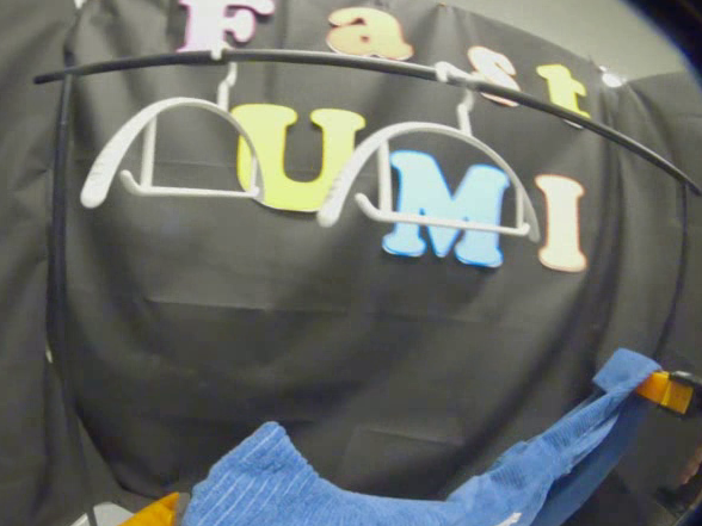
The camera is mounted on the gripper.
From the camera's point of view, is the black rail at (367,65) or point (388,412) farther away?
point (388,412)
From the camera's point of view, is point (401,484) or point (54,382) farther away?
point (401,484)
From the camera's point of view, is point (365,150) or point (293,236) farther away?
point (293,236)
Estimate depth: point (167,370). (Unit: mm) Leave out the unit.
845
